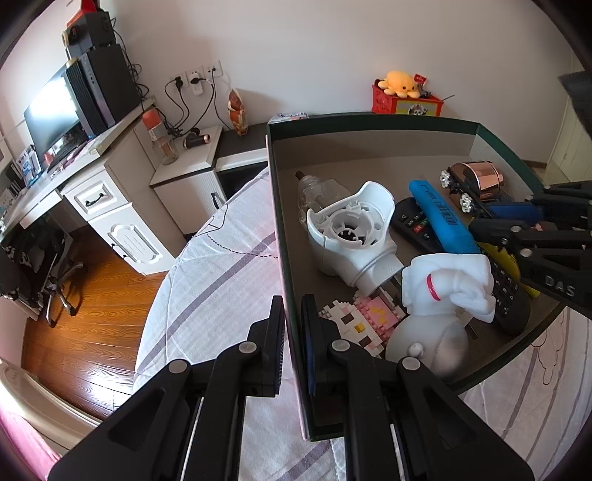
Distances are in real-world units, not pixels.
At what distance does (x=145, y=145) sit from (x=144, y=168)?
100mm

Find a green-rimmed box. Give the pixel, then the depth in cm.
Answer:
(370,122), 20.0 cm

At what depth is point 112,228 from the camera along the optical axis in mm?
744

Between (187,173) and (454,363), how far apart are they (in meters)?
0.929

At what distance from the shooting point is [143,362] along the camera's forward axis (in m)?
0.130

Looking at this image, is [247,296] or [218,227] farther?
[218,227]

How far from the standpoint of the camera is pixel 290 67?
32.69 inches

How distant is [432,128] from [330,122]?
12.8 centimetres

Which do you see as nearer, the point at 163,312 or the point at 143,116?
the point at 163,312

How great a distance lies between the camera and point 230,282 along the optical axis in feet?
0.536

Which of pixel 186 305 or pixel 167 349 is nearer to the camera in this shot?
pixel 167 349

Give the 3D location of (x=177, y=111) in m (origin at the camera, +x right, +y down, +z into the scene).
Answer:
(-0.567, -0.660, 0.898)

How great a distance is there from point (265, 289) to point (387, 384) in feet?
0.362

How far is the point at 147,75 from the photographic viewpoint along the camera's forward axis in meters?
0.701

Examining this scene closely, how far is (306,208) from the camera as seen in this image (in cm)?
17.1

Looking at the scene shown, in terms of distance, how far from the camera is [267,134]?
17.9cm

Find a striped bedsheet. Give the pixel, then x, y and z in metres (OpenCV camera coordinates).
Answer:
(222,266), at (-0.053, 0.018, 0.173)

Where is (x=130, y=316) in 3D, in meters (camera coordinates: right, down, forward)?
(-0.829, 0.376, 0.921)

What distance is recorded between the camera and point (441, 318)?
80 millimetres
